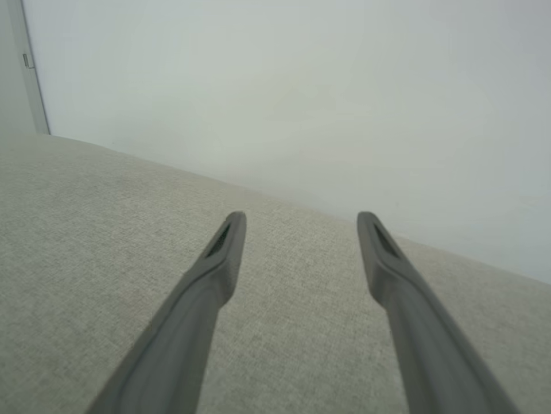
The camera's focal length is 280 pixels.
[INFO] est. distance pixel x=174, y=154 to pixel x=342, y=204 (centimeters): 39.1
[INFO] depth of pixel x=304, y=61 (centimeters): 43.7
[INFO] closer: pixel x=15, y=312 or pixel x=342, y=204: pixel x=15, y=312
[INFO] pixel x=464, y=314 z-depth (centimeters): 17.7
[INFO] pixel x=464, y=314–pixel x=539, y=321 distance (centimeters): 6.2
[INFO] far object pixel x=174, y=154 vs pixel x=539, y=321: pixel x=174, y=154
